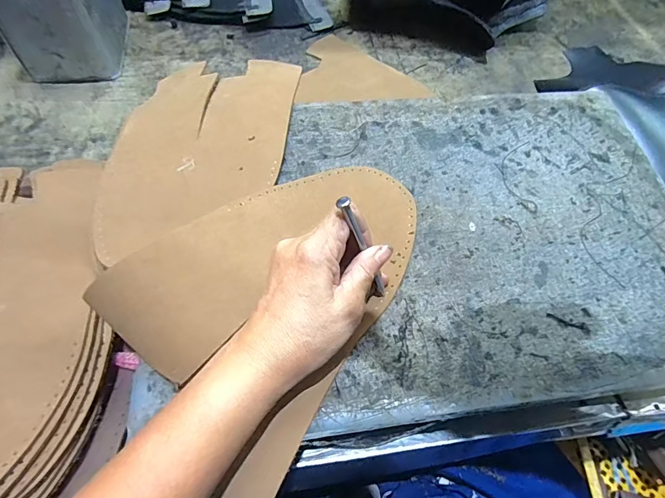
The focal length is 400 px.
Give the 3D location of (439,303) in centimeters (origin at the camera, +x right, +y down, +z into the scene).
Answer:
(8.1, 4.1, 29.2)

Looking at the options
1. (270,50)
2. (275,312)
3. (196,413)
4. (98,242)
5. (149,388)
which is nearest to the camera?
(196,413)

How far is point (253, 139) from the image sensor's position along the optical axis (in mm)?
360

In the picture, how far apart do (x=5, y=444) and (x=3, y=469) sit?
0.047 feet

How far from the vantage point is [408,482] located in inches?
14.96

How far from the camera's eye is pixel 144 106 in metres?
0.384

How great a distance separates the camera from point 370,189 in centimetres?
34.2

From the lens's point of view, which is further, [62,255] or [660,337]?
[62,255]

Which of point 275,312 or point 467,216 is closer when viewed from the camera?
point 275,312

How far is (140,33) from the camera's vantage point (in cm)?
60.8

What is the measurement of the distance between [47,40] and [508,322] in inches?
23.00

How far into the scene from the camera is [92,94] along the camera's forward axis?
0.529 metres

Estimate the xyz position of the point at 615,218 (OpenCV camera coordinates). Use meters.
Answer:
(0.248, -0.026, 0.330)

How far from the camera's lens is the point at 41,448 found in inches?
9.97

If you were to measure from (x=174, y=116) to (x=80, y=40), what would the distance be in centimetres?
24.3

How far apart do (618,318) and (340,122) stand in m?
0.288

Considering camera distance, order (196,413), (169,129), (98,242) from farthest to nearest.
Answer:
(169,129), (98,242), (196,413)

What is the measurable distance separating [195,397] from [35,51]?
20.25 inches

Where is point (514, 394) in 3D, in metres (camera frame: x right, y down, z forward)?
(0.122, 0.098, 0.255)

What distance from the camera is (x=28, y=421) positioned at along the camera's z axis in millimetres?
257

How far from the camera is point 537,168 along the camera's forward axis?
1.182ft

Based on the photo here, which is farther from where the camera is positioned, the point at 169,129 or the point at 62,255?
the point at 169,129

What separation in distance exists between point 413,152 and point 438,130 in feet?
0.135
